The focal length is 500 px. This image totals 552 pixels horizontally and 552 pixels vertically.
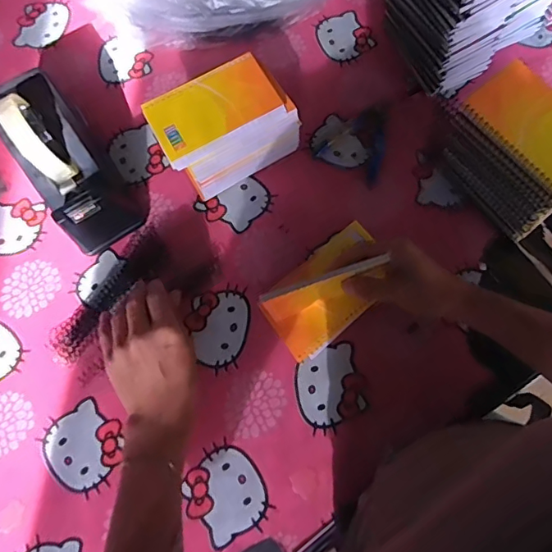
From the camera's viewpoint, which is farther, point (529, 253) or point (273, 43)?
point (273, 43)

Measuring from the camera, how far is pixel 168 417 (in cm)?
48.3

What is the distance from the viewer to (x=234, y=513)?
535 mm

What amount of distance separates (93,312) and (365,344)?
0.307 m

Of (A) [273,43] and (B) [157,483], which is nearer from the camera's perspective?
(B) [157,483]

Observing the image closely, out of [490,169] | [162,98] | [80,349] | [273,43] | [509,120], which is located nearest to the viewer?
[509,120]

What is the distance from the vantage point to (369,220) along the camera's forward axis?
57.9 centimetres

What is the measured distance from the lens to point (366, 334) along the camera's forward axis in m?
0.548

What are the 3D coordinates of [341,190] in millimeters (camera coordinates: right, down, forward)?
(82, -106, 598)

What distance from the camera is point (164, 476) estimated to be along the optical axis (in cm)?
45.6

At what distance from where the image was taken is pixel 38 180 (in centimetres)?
57.5

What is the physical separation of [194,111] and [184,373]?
262mm

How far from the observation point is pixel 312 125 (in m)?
0.626

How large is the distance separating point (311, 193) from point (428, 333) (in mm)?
216

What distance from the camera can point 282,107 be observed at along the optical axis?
1.696 feet

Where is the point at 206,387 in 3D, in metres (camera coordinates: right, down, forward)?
(-0.069, 0.114, 0.567)

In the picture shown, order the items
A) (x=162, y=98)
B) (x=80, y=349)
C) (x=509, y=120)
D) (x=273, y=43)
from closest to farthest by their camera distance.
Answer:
(x=509, y=120) → (x=162, y=98) → (x=80, y=349) → (x=273, y=43)

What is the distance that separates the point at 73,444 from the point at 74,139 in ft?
1.060

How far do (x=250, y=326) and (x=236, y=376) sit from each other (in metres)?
0.054

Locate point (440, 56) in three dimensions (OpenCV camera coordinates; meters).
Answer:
(0.195, -0.262, 0.541)

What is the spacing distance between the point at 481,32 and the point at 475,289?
29.7 cm

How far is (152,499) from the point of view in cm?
43.9

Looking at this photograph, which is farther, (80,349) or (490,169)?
(80,349)
